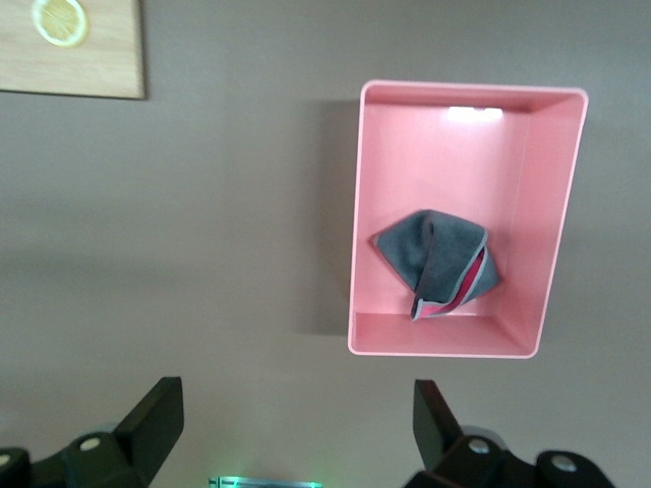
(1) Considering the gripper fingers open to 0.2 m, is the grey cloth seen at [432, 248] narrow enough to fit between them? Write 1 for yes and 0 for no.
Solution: 1
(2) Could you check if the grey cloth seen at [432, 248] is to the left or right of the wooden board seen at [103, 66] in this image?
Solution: Right
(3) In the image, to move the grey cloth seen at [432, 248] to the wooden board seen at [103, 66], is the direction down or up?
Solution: Up
